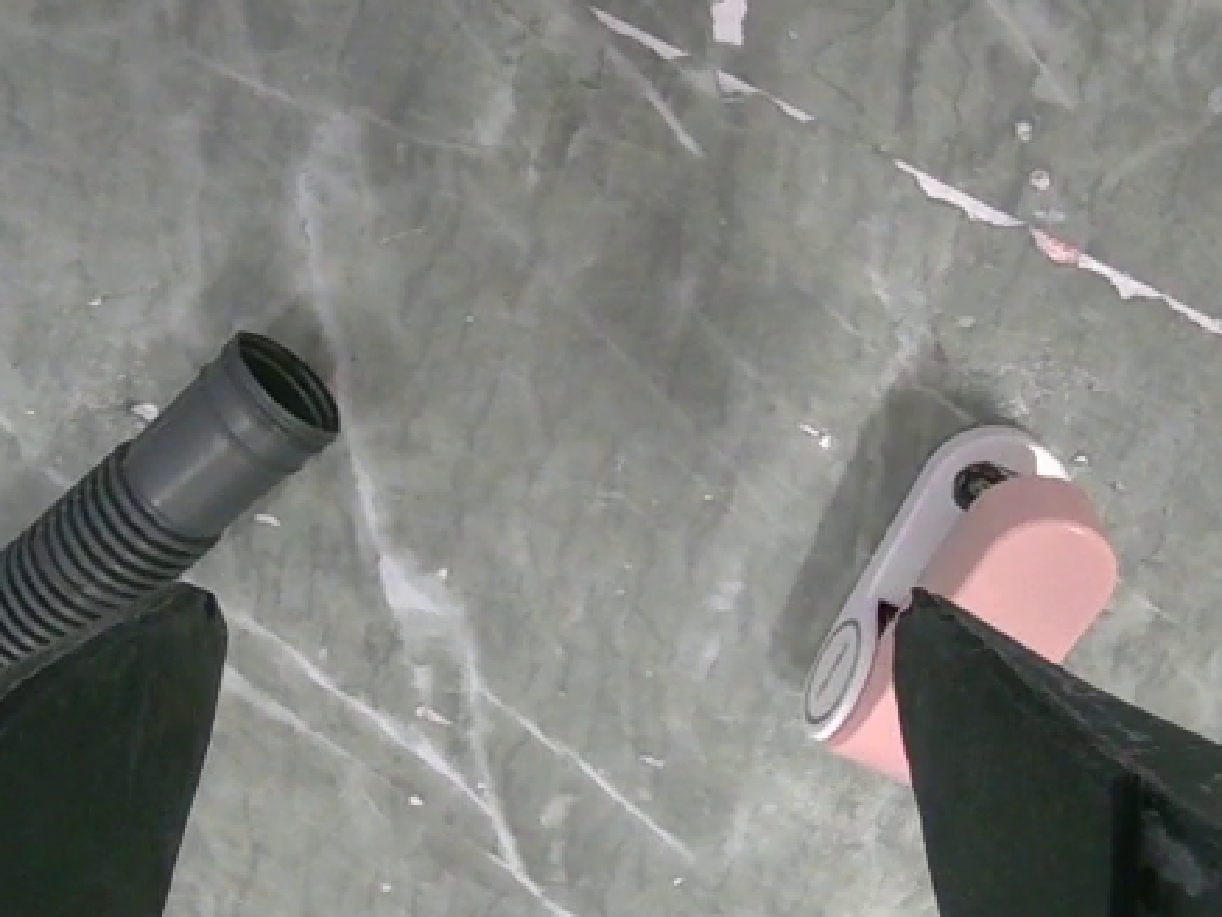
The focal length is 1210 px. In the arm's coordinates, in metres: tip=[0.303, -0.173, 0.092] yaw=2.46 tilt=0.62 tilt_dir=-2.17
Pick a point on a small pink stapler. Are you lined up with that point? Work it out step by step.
Small pink stapler: pixel (994, 543)
Going straight down, the gripper lands at: (597, 447)
Gap right in the picture: about 0.065 m
Gap up in the picture: about -0.004 m
Picture right, in the arm's axes = (cos(yaw), sin(yaw)) = (cos(2.46), sin(2.46)) = (-0.777, 0.630)
Picture up, in the arm's axes = (-sin(yaw), cos(yaw)) = (-0.630, -0.777)
Move = gap right * picture right + gap up * picture up = 0.065 * (-0.777, 0.630) + (-0.004) * (-0.630, -0.777) = (-0.048, 0.044) m
New position = tip + move = (0.303, -0.173) + (-0.048, 0.044) = (0.255, -0.129) m
Length of the move = sqrt((-0.048)^2 + 0.044^2) = 0.065 m
Lined up (within 0.02 m)? 0.065 >= 0.02, so no
